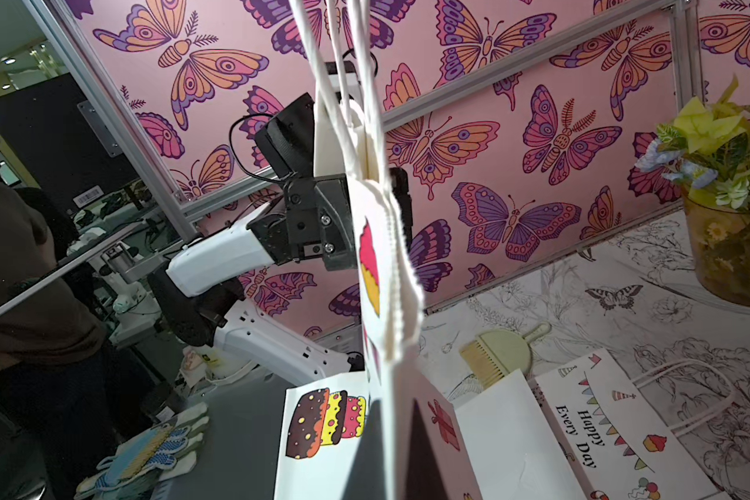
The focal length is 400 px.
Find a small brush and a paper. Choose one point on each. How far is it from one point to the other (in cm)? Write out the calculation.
Small brush: at (498, 352), depth ≈ 70.1 cm
Paper: at (643, 474), depth ≈ 47.0 cm
Offset in the image plane ≈ 12.2 cm
Depth offset = 70.1 − 47.0 = 23.1 cm
Straight-line distance = √(offset in the image plane² + depth offset²) = √(12.2² + 23.1²) = 26.1 cm
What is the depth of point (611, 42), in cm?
76.3
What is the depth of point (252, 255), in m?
0.487
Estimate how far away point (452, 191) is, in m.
0.842
